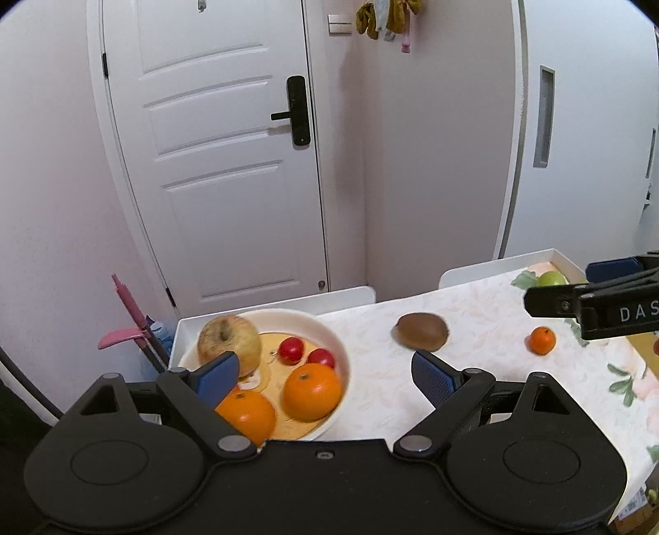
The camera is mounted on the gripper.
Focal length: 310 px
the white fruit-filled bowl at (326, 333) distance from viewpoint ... 36.3 cm
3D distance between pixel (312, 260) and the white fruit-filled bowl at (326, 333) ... 104.8 cm
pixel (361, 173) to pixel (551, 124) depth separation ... 80.8 cm
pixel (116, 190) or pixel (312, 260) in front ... pixel (116, 190)
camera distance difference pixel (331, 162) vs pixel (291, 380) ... 86.7 cm
